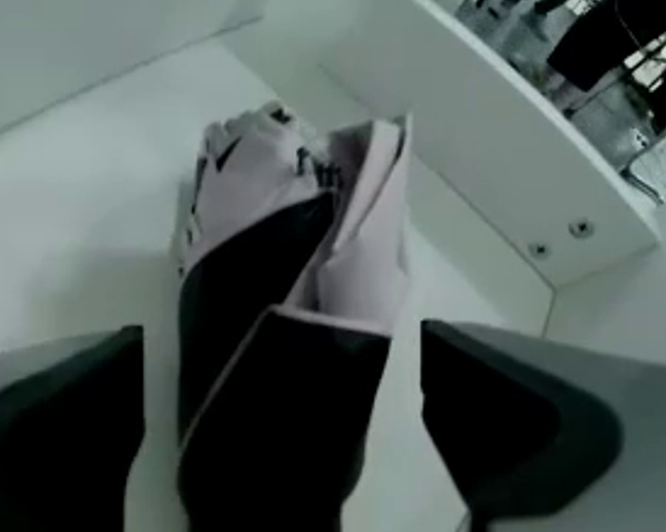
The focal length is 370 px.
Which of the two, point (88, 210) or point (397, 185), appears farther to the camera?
point (88, 210)

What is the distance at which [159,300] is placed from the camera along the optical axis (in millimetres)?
147

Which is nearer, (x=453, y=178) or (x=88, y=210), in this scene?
(x=88, y=210)

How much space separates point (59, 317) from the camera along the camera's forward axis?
0.127 m

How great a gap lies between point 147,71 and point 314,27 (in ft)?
0.394

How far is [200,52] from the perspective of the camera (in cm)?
19.3

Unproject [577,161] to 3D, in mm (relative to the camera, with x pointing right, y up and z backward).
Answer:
(147, 53, -197)

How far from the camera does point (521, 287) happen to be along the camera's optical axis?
24.9 centimetres

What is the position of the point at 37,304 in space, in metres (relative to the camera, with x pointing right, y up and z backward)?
(-0.115, -0.023, -0.123)

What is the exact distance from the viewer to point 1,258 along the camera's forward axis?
11.9cm

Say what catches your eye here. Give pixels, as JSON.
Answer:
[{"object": "umbrella", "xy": [278, 353]}]

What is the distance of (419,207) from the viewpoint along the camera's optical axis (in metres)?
0.233

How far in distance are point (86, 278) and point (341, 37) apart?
209mm

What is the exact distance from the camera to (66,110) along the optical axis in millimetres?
145

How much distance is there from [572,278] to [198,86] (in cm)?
28.0

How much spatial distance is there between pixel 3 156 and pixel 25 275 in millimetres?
61

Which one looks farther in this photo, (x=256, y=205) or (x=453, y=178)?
(x=453, y=178)

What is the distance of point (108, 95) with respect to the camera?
157 mm
